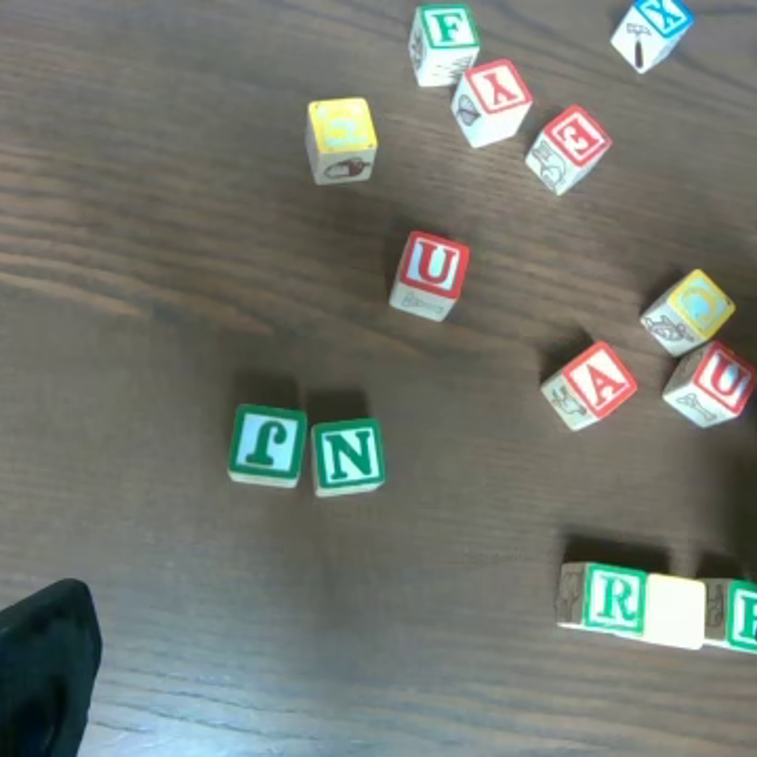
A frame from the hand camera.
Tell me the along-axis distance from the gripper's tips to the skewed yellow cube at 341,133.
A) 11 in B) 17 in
A

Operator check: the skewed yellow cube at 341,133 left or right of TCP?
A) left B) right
A

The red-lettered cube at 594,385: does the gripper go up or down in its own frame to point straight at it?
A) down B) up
A

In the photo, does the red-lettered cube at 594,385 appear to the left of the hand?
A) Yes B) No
B

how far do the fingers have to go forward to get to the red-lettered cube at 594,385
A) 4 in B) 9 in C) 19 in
B

